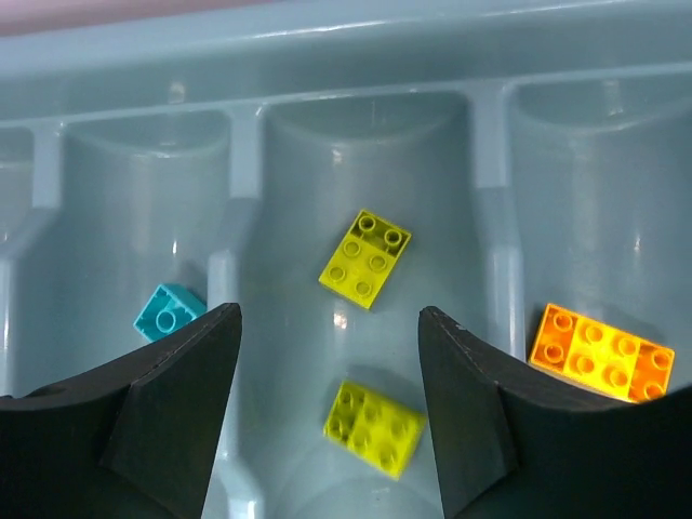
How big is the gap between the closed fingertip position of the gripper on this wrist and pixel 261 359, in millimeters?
74

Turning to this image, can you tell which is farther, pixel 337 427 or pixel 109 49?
pixel 337 427

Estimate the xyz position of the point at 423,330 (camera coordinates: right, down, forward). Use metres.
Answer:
(0.027, 0.021, 0.139)

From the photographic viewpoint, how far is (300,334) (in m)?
0.236

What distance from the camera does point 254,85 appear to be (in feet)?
0.666

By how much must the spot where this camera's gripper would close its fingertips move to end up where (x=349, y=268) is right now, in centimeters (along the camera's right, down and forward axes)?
(1.0, -1.6, 7.6)

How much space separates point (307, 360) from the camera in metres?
0.236

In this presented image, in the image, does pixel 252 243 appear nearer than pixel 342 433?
Yes

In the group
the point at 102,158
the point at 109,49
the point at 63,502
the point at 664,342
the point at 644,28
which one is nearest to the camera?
the point at 63,502

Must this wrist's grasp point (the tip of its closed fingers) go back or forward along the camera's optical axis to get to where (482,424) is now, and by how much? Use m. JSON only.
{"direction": "back", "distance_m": 0.070}

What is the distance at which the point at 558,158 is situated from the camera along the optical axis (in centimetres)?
22.4

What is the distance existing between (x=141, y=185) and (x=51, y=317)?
0.091 metres

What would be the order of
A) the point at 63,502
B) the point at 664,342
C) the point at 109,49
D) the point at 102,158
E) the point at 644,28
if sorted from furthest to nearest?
the point at 102,158
the point at 664,342
the point at 109,49
the point at 644,28
the point at 63,502

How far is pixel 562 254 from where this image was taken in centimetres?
22.1

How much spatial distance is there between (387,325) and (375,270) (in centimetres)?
3.6

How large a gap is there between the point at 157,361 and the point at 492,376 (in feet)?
0.233

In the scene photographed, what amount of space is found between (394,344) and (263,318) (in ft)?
0.245

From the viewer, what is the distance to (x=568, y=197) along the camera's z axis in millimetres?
223

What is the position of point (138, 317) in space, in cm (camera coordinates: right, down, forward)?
(-11.8, 3.0, 24.4)

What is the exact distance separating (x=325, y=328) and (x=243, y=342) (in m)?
0.061

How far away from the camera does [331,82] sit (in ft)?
0.653

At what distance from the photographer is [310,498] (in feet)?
0.769

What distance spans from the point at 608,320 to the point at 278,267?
17.2 cm

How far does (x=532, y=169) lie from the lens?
0.222 m

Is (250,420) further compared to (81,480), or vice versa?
(250,420)

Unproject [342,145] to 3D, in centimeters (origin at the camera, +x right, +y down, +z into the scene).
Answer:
(0.0, -6.9, 24.2)

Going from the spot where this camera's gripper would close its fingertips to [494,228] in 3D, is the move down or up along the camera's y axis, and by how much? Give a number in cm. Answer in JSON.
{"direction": "up", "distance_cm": 3.2}
